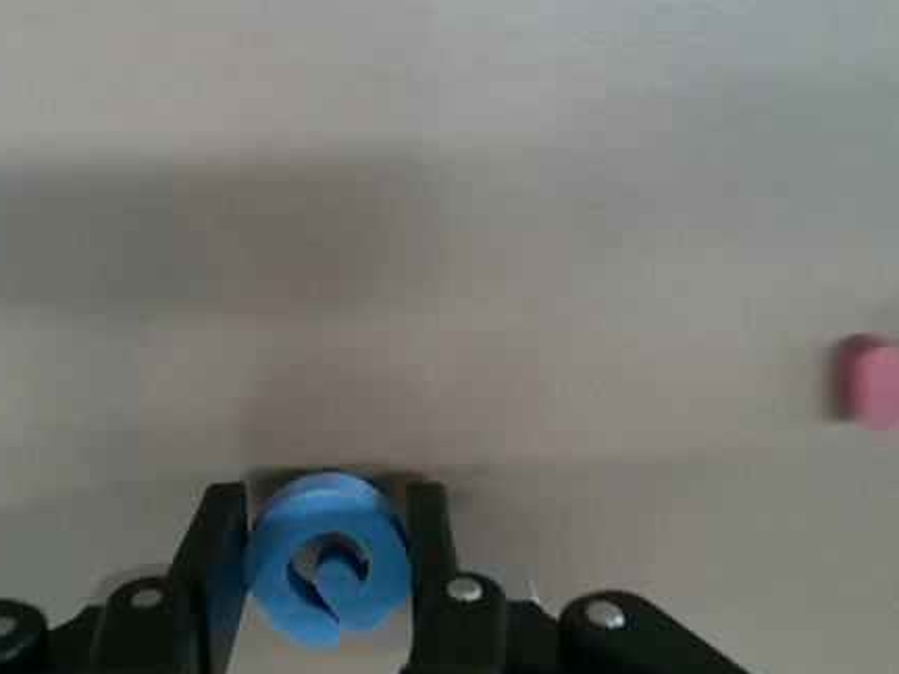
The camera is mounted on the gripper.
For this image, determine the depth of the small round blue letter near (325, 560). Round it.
About 14cm from the camera.

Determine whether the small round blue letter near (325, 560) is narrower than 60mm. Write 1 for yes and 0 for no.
1

